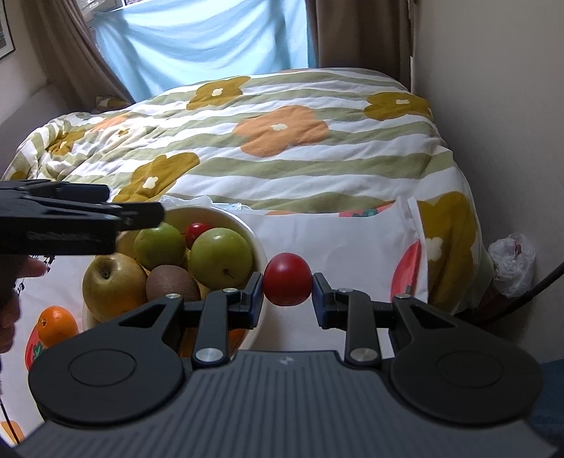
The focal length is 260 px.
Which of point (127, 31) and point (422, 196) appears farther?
point (127, 31)

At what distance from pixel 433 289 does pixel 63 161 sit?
56.40 inches

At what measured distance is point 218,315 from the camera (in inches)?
3.16

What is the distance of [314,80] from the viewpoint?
0.95 meters

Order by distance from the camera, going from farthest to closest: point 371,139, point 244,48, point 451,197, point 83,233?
point 244,48, point 371,139, point 451,197, point 83,233

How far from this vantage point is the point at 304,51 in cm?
126.8

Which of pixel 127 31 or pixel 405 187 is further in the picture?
pixel 127 31

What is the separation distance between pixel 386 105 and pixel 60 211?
0.89 m

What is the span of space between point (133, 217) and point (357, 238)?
204 millimetres

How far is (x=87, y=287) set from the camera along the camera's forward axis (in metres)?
0.19

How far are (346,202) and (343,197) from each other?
0.01m

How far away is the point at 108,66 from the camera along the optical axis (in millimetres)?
1189

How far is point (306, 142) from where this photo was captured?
0.71m

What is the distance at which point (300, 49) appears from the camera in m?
1.26

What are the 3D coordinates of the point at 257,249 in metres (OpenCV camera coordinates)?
(-0.024, 0.027, 0.224)

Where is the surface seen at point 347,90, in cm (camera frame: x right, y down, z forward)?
(23.5, -48.4, 89.4)

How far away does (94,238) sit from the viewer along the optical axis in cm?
11.6

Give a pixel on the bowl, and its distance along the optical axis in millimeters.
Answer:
(259, 246), 226 millimeters
